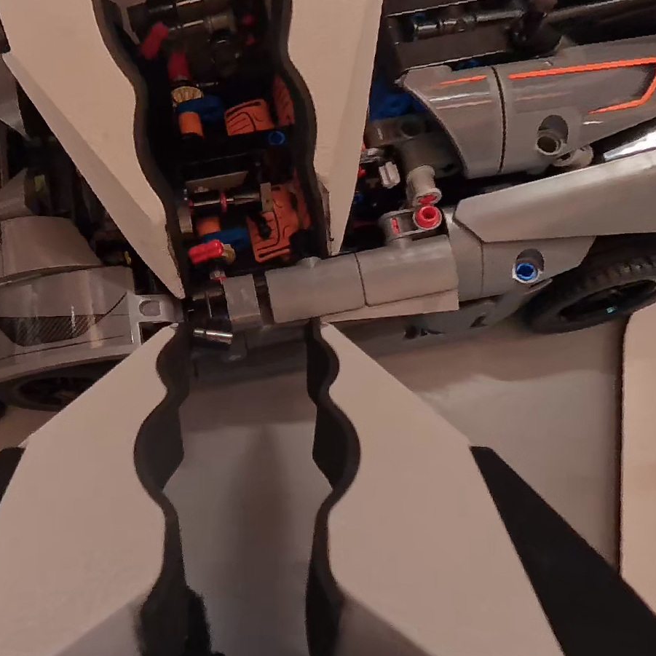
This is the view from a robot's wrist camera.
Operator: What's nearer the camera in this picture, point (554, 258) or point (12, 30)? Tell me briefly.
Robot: Of point (554, 258) and point (12, 30), the camera is closer to point (12, 30).
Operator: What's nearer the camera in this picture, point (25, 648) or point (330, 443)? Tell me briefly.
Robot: Of point (25, 648) and point (330, 443), the camera is closer to point (25, 648).
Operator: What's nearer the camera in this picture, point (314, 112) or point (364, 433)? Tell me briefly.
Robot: Of point (314, 112) and point (364, 433), the camera is closer to point (364, 433).
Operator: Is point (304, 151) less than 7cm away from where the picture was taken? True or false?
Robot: false
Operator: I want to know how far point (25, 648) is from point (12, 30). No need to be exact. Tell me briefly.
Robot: In the real scene, point (25, 648) and point (12, 30) are separated by 11cm, point to point.
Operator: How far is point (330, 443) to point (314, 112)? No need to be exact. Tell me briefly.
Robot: As the crow flies, point (330, 443) to point (314, 112) is 7cm.
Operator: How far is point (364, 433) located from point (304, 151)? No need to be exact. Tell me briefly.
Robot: The real-world distance between point (364, 433) and point (304, 151) is approximately 7cm.
